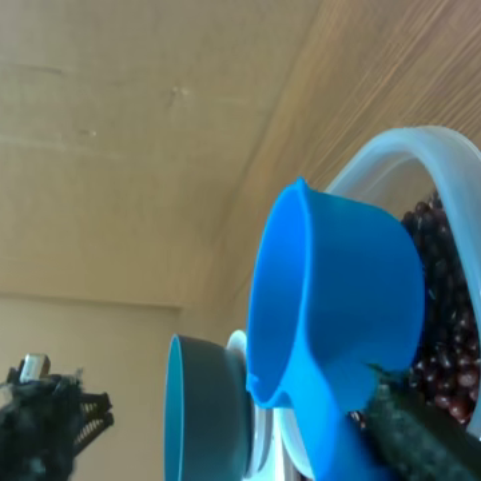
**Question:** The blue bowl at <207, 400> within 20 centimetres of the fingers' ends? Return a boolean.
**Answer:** False

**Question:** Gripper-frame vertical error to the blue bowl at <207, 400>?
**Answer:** 20.8 centimetres down

